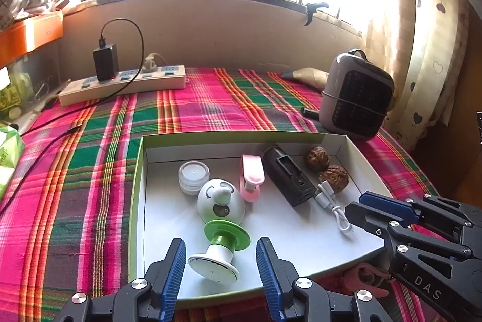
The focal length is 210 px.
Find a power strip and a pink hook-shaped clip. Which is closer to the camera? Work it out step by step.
Power strip: at (166, 77), depth ≈ 32.0 cm
Pink hook-shaped clip: at (253, 175), depth ≈ 17.4 cm
Depths: 17.4 < 32.0
Closer: pink hook-shaped clip
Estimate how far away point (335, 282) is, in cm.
14.1
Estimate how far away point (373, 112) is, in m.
0.243
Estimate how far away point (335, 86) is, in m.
0.240
